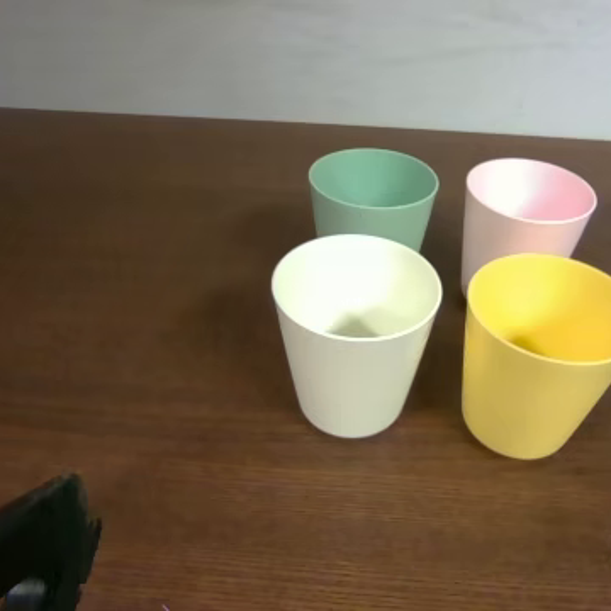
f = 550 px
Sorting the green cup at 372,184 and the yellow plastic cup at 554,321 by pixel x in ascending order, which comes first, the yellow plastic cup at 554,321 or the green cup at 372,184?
The green cup
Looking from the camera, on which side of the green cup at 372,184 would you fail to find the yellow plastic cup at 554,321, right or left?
Left
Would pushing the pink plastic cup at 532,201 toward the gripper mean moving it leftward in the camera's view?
Yes
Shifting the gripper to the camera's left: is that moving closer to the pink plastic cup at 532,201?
No
